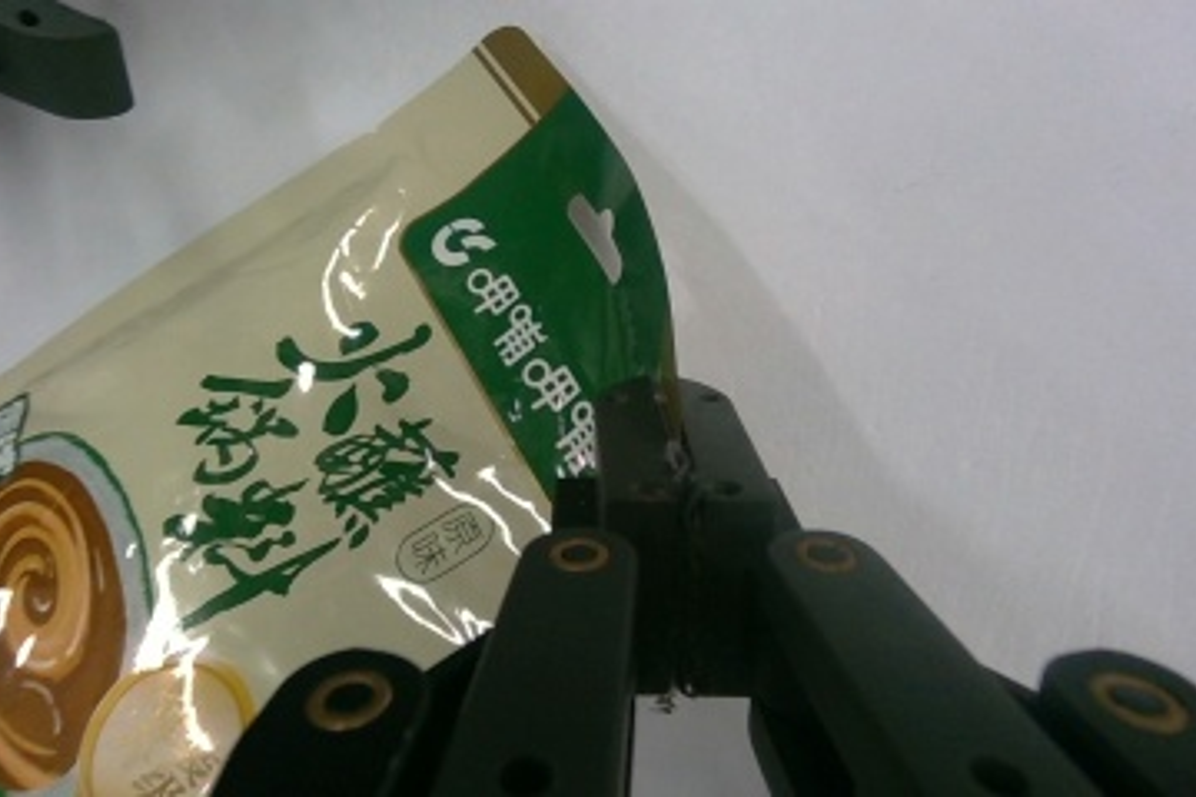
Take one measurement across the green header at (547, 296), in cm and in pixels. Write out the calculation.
Real span ≈ 4.1 cm
Edge pixels: (462, 347), (654, 234)
Apparent span = √((654 - 462)² + (347 - 234)²) = 223 px
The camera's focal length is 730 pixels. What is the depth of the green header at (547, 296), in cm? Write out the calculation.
Distance from the camera = focal length × real span / apparent span = 730 × 4.1 / 223 = 13.4 cm
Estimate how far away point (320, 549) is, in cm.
12.2
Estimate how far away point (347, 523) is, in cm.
12.3
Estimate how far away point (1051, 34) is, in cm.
14.1
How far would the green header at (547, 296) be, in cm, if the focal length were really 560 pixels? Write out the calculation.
Distance from the camera = focal length × real span / apparent span = 560 × 4.1 / 223 = 10.3 cm
